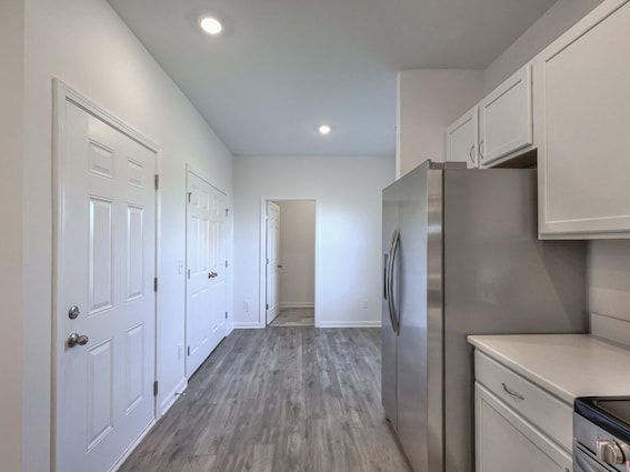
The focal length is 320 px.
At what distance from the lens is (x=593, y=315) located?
1527 mm

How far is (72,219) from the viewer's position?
146 cm

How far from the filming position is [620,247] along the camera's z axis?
1.40 meters

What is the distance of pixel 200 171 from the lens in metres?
3.31

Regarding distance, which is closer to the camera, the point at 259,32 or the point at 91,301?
the point at 91,301

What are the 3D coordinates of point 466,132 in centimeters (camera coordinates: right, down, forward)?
(100, -68, 212)

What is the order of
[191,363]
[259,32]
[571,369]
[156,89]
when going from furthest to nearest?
[191,363] > [156,89] > [259,32] > [571,369]

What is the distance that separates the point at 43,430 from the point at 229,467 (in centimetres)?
101

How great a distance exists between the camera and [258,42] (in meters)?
2.06

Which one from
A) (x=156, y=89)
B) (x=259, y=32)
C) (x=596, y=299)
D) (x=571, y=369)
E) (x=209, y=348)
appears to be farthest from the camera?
(x=209, y=348)

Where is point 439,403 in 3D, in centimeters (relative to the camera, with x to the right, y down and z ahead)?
(58, 78, 150)

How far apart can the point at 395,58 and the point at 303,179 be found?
9.13 feet

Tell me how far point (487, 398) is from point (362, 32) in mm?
2063

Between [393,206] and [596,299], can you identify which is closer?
[596,299]

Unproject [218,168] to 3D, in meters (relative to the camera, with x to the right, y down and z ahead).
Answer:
(-1.21, -0.85, 4.03)

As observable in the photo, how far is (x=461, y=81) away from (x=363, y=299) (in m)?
3.28

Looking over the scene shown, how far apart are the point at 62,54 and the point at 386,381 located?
8.48 ft

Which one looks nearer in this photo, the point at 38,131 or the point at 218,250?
the point at 38,131

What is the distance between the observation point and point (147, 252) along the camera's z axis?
7.11 ft

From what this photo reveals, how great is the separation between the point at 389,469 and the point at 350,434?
1.25 feet

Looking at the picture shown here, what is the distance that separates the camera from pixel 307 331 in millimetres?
4707

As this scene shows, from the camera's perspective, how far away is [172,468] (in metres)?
1.86

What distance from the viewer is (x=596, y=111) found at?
1186mm
